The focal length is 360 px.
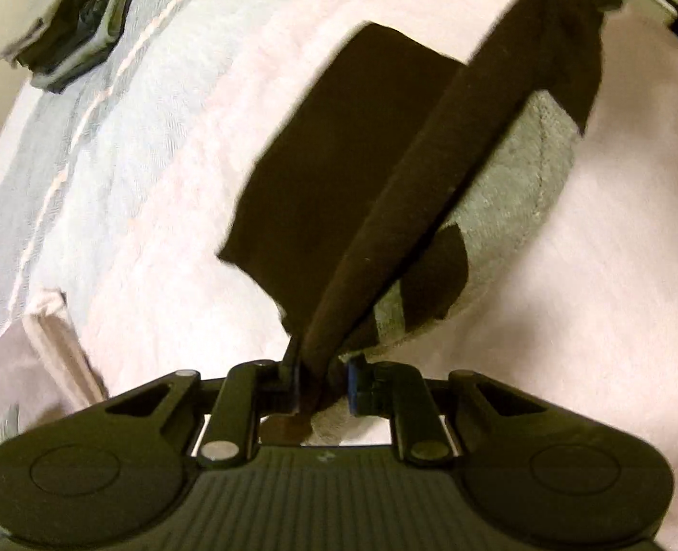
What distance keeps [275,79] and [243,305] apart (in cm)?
24.4

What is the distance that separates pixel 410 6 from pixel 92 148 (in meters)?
0.510

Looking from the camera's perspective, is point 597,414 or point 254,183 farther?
point 254,183

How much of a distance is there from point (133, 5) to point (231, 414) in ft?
2.673

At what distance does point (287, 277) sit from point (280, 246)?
0.094ft

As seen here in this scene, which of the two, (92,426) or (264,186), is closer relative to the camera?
(92,426)

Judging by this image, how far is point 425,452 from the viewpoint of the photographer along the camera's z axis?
6.2cm

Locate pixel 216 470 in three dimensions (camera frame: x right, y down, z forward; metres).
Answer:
(-0.023, 0.037, 0.057)

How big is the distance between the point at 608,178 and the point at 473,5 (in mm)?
223

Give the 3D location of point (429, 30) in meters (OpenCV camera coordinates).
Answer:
(0.093, -0.245, 0.289)

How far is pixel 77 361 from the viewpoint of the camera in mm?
401

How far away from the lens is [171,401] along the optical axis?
0.076 metres

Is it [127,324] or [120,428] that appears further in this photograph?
[127,324]

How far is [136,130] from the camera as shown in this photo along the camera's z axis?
16.41 inches

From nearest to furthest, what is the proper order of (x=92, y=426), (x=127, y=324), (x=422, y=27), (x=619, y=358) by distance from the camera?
(x=92, y=426) → (x=619, y=358) → (x=422, y=27) → (x=127, y=324)

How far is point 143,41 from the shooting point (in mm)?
444

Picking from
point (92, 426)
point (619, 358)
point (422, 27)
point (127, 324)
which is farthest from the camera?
point (127, 324)

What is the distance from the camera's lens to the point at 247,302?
0.335 meters

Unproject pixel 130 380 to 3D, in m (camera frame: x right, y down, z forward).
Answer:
(-0.267, 0.137, 0.389)

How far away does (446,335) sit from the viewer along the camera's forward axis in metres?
0.275

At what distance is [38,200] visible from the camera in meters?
0.506

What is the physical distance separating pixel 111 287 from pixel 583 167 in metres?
0.550

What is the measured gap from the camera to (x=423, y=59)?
27.9cm
